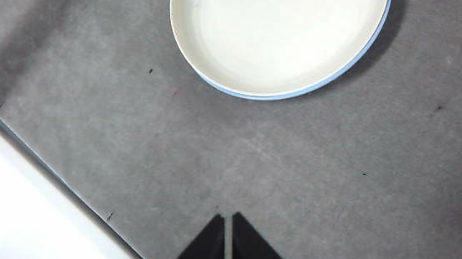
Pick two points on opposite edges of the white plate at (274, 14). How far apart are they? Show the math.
Actual size ≈ 20.0 cm
Opposite edges: (171, 17), (385, 17)
Size in the image = 385 - 171 = 214 px
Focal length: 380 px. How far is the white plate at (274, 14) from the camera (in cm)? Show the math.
Depth = focal length × actual size / size in the image = 380 × 20.0 / 214 = 35.5 cm
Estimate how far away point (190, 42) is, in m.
0.378
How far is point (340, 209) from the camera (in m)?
0.309
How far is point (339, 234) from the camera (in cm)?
30.4
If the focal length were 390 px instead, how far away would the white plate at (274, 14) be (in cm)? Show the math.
Depth = focal length × actual size / size in the image = 390 × 20.0 / 214 = 36.4 cm
